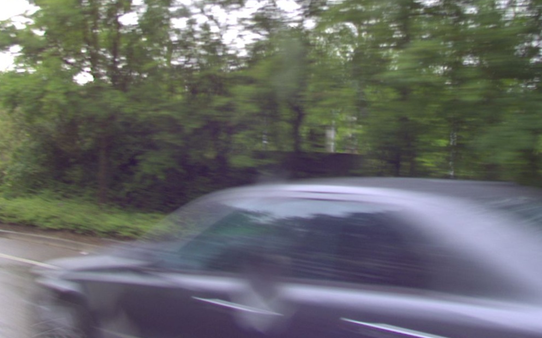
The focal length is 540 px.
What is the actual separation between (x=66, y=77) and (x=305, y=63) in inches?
180

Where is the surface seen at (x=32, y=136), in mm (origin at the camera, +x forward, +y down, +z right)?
(15118, -903, -6790)

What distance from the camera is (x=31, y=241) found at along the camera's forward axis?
10.3 m

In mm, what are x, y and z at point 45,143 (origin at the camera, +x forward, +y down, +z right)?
(13900, -632, -5893)

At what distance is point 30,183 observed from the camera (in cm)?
1445

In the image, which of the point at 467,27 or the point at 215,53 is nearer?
the point at 467,27

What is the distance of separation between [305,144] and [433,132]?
3.36 m

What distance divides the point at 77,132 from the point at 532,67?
987 cm

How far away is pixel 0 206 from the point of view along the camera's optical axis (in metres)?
12.9

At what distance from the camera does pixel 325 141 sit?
11.7 m

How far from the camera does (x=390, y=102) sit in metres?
8.01

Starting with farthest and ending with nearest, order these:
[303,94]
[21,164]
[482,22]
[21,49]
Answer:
[21,164] → [21,49] → [303,94] → [482,22]

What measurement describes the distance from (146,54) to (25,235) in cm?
455

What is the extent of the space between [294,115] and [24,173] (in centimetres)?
739

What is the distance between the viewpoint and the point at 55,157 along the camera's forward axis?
49.0 feet

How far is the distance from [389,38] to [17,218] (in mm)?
9017

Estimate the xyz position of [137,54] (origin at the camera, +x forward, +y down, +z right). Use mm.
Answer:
(11869, -2470, -2967)

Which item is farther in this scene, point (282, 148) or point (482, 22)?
point (282, 148)

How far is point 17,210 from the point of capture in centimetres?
1197

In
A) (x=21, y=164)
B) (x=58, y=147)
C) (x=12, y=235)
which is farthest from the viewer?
(x=21, y=164)

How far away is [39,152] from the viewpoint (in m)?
14.0

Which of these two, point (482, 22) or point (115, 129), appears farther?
point (115, 129)

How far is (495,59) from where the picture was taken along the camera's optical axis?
22.4 feet
